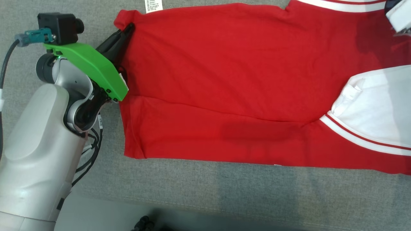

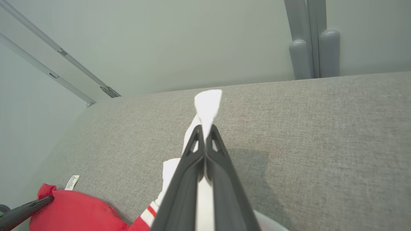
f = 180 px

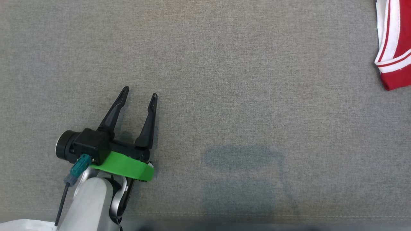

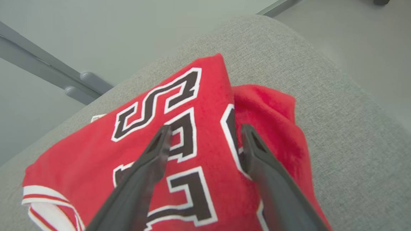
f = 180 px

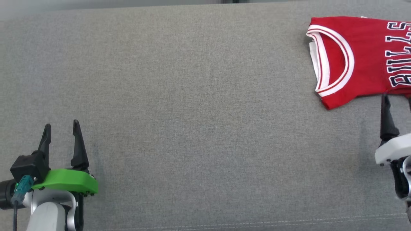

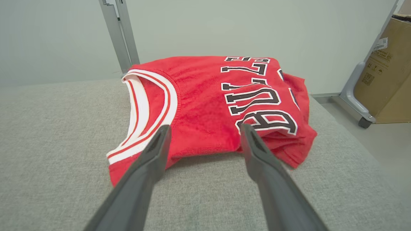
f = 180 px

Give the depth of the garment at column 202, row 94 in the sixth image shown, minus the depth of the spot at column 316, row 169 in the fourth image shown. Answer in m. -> 0.076
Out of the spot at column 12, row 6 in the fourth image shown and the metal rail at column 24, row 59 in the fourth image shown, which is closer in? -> spot at column 12, row 6 in the fourth image shown
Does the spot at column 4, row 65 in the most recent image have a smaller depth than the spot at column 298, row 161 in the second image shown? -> nope
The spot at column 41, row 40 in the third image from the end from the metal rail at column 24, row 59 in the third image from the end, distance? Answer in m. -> 0.070
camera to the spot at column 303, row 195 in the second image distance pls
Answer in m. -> 0.131
